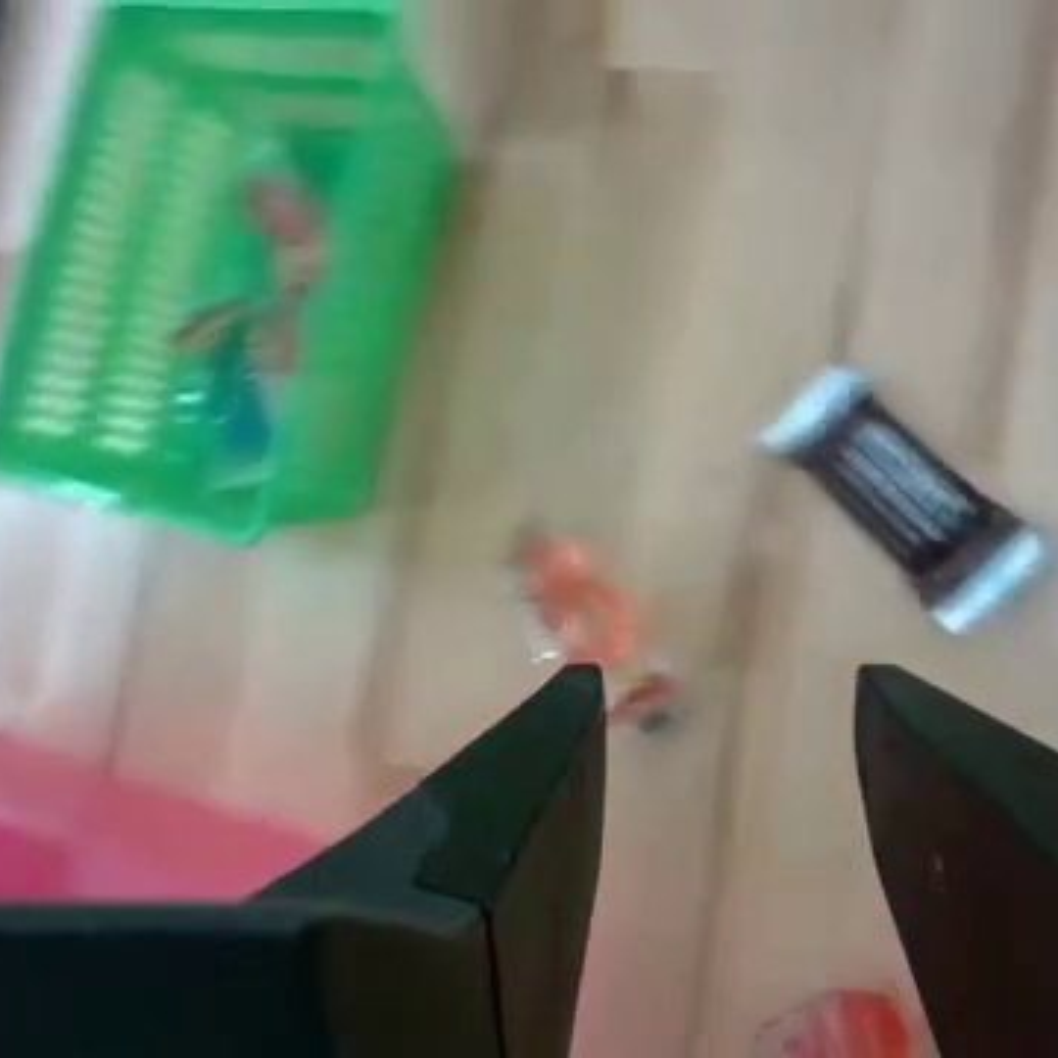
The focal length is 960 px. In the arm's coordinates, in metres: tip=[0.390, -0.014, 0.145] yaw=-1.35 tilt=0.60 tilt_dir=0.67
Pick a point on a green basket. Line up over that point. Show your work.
Green basket: at (236, 83)
Spot straight below the gripper: (852, 712)
Gap right in the image ~ -0.181 m
Gap up in the image ~ 0.197 m
Image right, in the arm's axes = (cos(yaw), sin(yaw)) = (cos(-1.35), sin(-1.35)) = (0.219, -0.976)
Image up, in the arm's axes = (-sin(yaw), cos(yaw)) = (0.976, 0.219)
Move = gap right * image right + gap up * image up = -0.181 * (0.219, -0.976) + 0.197 * (0.976, 0.219) = (0.153, 0.220) m
Target = tip + move = (0.390, -0.014) + (0.153, 0.220) = (0.543, 0.206) m
Distance to move = sqrt(0.153**2 + 0.220**2) = 0.268 m
Lined up to begin with (within 0.02 m)? 0.268 >= 0.02, so no
